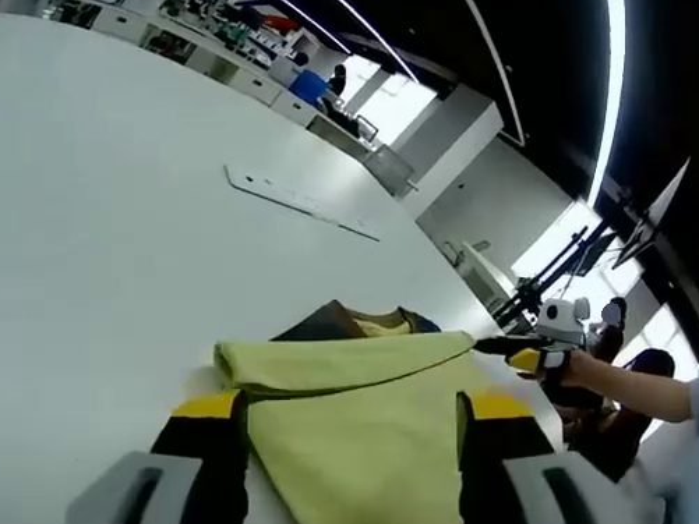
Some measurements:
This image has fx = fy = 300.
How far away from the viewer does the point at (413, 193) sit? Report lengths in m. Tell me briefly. I'd estimate 4.39 meters.
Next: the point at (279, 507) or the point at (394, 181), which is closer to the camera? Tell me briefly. I'd say the point at (279, 507).
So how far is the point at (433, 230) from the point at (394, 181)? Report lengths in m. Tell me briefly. About 2.66 meters apart.
